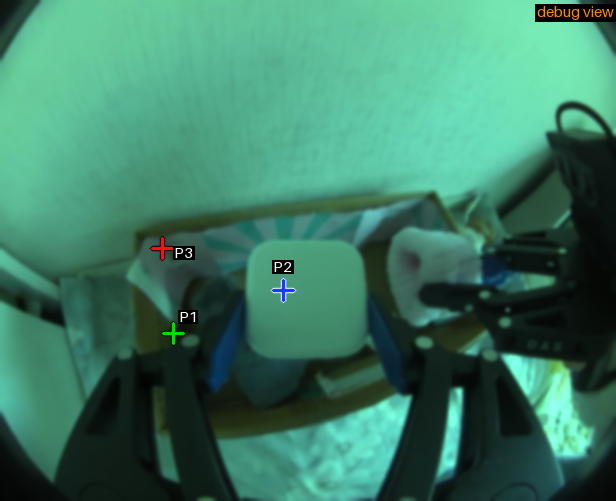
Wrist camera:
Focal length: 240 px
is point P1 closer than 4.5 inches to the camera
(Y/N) N.
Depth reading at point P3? Approx. 7.7 inches.
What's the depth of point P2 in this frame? Approx. 4.4 inches.
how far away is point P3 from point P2 Approx. 6.1 inches.
